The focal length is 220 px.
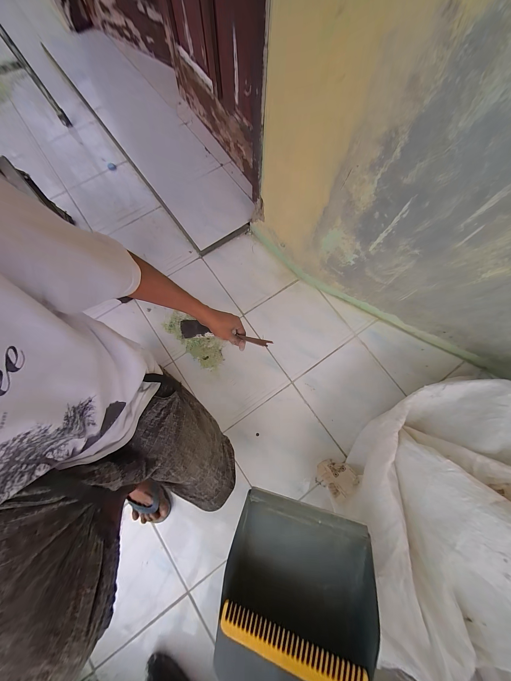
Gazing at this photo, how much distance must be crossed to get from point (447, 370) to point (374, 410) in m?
0.313

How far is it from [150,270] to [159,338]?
0.425 m

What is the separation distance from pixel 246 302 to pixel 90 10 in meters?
1.576

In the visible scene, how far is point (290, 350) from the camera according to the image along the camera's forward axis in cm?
78.2

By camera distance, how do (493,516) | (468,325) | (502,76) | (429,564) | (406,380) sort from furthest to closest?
(406,380) → (468,325) → (429,564) → (493,516) → (502,76)

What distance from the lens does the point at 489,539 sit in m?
0.378

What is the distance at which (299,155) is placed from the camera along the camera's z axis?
54.3 centimetres

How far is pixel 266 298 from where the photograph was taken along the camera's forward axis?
2.739 ft

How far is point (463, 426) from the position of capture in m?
0.535

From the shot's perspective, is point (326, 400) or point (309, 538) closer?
point (309, 538)

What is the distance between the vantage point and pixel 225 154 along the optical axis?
36.86 inches

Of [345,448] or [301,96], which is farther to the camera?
[345,448]

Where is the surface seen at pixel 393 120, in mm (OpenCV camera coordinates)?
(209, -333, 329)

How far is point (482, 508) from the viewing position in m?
0.394

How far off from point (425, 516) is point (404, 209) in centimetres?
63.8

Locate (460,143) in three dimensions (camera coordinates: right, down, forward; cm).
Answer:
(30.3, -29.1, 32.1)

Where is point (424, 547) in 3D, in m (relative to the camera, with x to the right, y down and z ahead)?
(0.353, 0.432, 0.453)

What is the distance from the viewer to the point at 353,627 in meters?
0.349

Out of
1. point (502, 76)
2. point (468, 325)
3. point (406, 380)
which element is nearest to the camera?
point (502, 76)

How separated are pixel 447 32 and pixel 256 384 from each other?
2.468ft

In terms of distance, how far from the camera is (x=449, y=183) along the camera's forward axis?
370mm

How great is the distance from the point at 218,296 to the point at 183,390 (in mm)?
409

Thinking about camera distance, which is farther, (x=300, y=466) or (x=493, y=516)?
(x=300, y=466)
